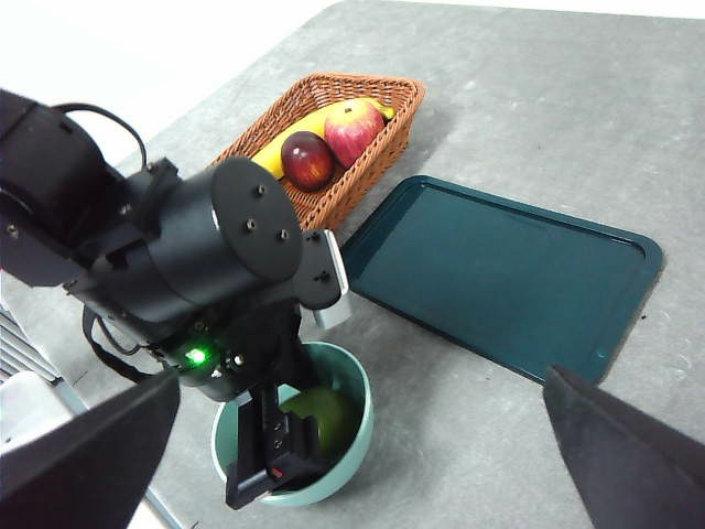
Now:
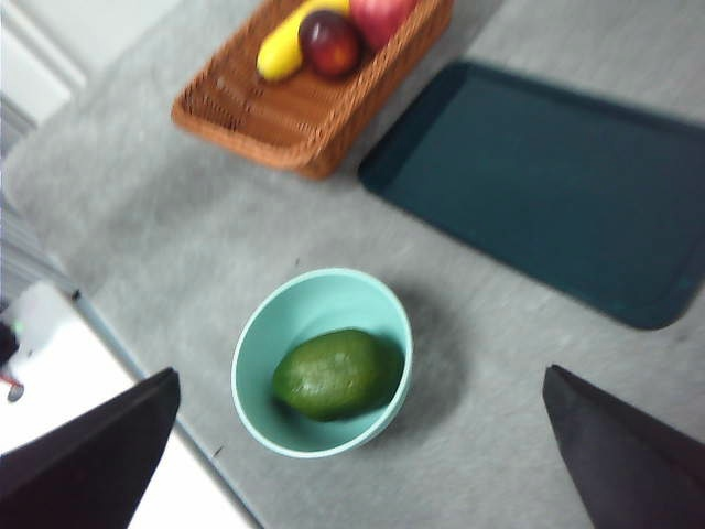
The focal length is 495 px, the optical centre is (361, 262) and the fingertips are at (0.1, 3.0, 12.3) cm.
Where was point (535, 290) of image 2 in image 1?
[482, 364]
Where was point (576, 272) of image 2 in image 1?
[515, 348]
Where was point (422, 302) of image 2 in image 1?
[386, 376]
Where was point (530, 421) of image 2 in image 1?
[481, 479]
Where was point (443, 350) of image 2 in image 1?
[404, 420]
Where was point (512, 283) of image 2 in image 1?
[462, 359]
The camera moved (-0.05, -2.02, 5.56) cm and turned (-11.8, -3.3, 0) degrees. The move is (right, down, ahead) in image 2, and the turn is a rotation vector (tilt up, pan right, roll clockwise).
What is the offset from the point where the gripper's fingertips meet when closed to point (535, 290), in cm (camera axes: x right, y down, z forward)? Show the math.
Same point in image 1: (482, 364)
Lens distortion: small
Corrected for the turn = (482, 364) rotated by (11.8, 3.3, 0) degrees = (510, 261)
Shift in y = 261 - 290 = -29 px
Pixels from centre = 261 - 262 = -1 px
Depth = (focal length * move down - pixels from centre * move ahead) / shift = (495 * (-2.02) - (-1) * 5.56) / (-29) = (-999.9 - (-5.56)) / (-29) = -994.34 / (-29) = 34.3 cm
Right of the camera = (x - centre x) * depth / focal length = (535 - 361) * 34.3 / 495 = 12.1 cm
Down from the camera = (y - centre y) * depth / focal length = (290 - 262) * 34.3 / 495 = 1.9 cm
Offset = (right, down, depth) - fingertips = (12.1, 1.9, 34.3) - (0.1, 3.0, 12.3) = (12.0, -1.1, 22.0) cm
Between the fingers? no
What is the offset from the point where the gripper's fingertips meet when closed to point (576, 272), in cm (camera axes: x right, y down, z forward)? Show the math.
Same point in image 1: (515, 348)
Lens distortion: small
Corrected for the turn = (515, 348) rotated by (11.8, 3.3, 0) degrees = (544, 246)
Shift in x = 544 - 576 = -32 px
Pixels from centre = 544 - 361 = 183 px
Depth = (focal length * move right - pixels from centre * move ahead) / shift = (495 * (-0.05) - 183 * 5.56) / (-32) = (-24.75 - 1017.48) / (-32) = -1042.23 / (-32) = 32.6 cm
Right of the camera = (x - centre x) * depth / focal length = (576 - 361) * 32.6 / 495 = 14.2 cm
Down from the camera = (y - centre y) * depth / focal length = (272 - 262) * 32.6 / 495 = 0.7 cm
Offset = (right, down, depth) - fingertips = (14.2, 0.7, 32.6) - (0.1, 3.0, 12.3) = (14.1, -2.3, 20.3) cm
Between the fingers? no
